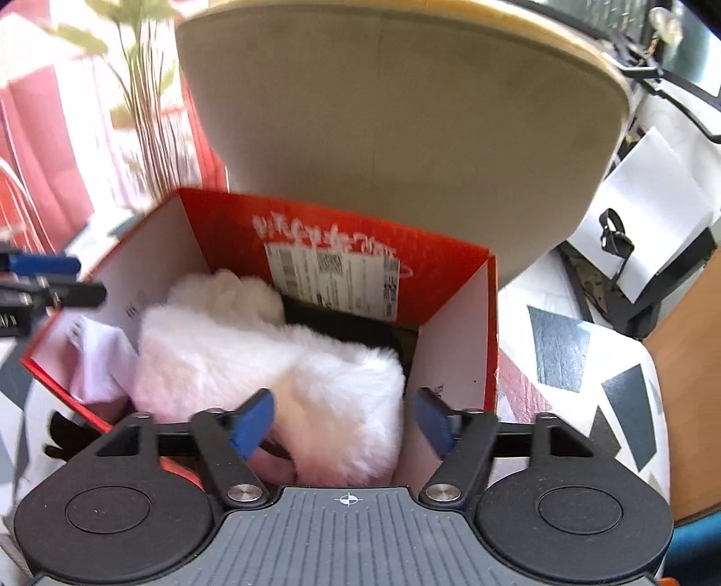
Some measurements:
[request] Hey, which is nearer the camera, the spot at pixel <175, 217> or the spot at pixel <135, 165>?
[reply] spot at pixel <175, 217>
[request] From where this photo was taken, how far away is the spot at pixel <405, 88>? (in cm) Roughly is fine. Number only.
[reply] 20
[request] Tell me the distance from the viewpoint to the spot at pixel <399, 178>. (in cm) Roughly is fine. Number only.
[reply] 29
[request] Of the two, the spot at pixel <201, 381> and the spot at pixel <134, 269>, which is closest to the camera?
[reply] spot at pixel <201, 381>
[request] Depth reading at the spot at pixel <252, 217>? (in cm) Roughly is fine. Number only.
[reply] 30
